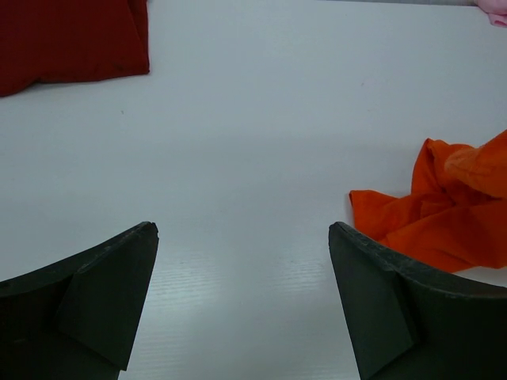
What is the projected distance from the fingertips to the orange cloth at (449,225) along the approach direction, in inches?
4.4 in
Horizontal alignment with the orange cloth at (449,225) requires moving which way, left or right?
right
